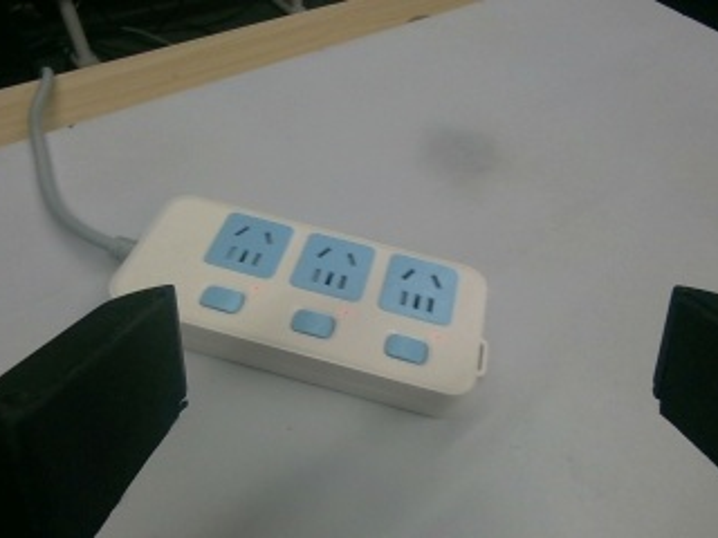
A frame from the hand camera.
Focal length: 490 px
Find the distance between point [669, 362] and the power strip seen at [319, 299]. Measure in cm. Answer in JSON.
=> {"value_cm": 15.8}
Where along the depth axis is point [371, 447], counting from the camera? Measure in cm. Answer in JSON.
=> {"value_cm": 21.7}
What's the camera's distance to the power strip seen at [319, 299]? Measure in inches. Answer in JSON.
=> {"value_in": 8.7}
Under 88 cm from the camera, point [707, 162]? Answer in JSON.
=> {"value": true}
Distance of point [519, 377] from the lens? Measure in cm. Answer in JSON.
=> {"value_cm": 24.2}
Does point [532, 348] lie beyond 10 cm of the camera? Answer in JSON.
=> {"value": true}
